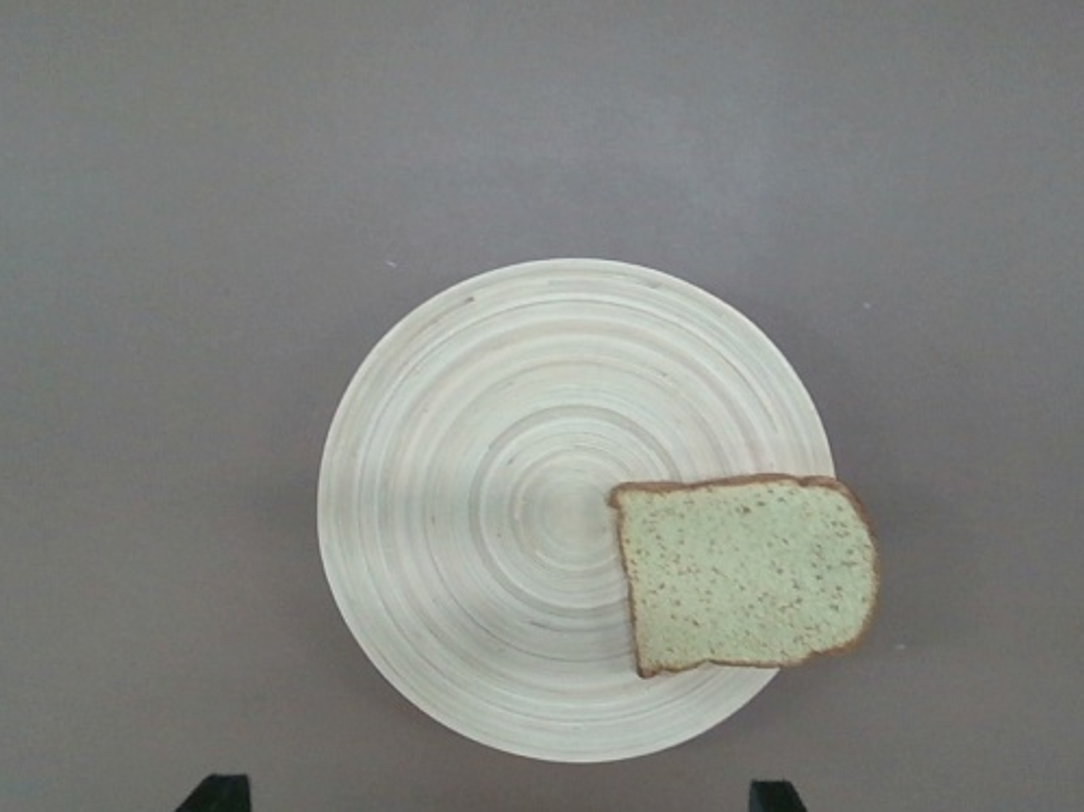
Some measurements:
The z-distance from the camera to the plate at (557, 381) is 49.5 centimeters.
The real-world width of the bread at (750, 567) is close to 14.0 centimeters.
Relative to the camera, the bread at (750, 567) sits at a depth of 47.7 centimeters.
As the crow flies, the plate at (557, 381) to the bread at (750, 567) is 15.5 centimeters.
